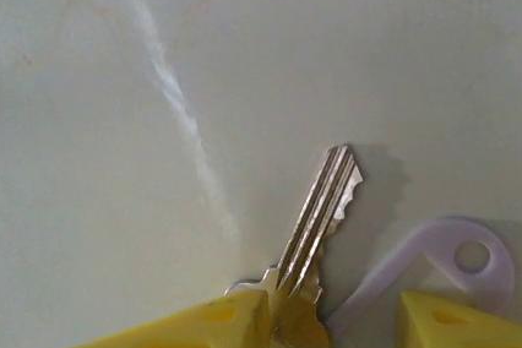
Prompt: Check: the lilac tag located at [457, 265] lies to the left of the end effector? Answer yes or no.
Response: No.

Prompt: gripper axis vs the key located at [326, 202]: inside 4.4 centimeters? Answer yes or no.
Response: Yes.

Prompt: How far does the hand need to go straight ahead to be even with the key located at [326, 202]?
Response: About 0.009 meters.

